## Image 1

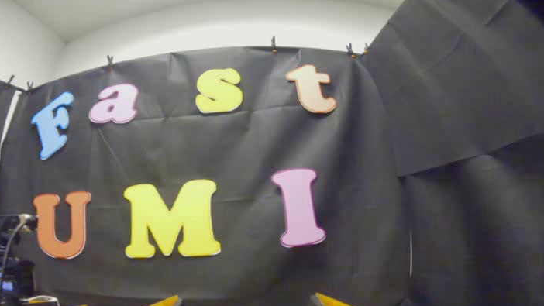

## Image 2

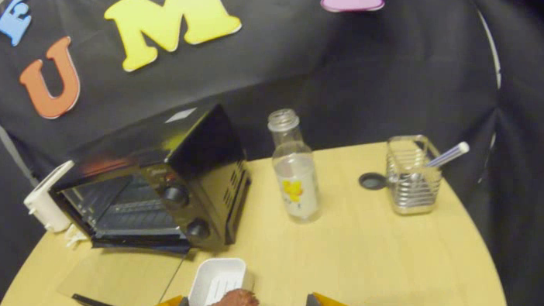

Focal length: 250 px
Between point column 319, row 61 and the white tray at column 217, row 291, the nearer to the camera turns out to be the white tray at column 217, row 291.
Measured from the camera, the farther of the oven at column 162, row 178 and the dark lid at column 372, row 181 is the dark lid.
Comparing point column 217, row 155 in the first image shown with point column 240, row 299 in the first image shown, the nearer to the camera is point column 240, row 299 in the first image shown.
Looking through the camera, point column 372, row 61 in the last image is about 546mm away.
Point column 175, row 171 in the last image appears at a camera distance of 292mm.
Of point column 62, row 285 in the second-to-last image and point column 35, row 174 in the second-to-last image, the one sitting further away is point column 35, row 174 in the second-to-last image.
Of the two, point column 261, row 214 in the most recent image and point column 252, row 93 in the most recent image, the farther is point column 252, row 93 in the most recent image.
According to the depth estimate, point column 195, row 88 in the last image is 612mm from the camera.
